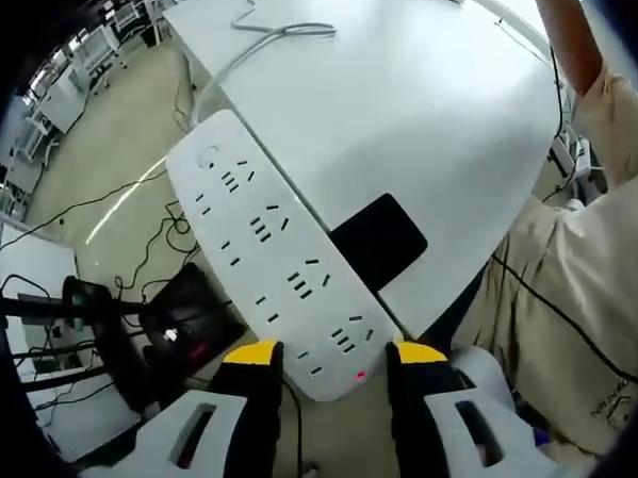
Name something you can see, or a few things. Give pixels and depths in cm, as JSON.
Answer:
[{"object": "long white power strip", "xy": [262, 229], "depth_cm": 13.6}, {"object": "white table", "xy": [401, 101], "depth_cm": 18.1}, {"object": "black rectangular plate", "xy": [379, 240], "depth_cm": 14.7}, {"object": "red light", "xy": [359, 376], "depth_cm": 11.8}, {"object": "black box", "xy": [182, 325], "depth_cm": 75.7}]

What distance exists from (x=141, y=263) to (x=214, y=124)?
110.2 cm

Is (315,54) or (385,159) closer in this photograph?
(385,159)

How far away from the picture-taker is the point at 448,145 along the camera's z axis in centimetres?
17.2

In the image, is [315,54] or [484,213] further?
[315,54]

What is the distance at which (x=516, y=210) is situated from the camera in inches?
6.37

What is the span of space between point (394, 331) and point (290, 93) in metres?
0.215

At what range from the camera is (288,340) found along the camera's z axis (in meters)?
0.124

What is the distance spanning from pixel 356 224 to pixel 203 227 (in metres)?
0.104

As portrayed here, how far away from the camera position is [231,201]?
14.0cm

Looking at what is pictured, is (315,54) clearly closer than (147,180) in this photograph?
Yes

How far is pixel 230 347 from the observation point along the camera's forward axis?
0.827 m

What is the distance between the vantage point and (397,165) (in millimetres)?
163

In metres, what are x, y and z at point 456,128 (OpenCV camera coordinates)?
(0.140, -0.115, 0.178)

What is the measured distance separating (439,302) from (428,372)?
86 millimetres

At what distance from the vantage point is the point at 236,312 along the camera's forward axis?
846 millimetres

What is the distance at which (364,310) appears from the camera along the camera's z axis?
12.5 cm

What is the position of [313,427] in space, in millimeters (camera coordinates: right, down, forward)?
(-37, 852, 745)
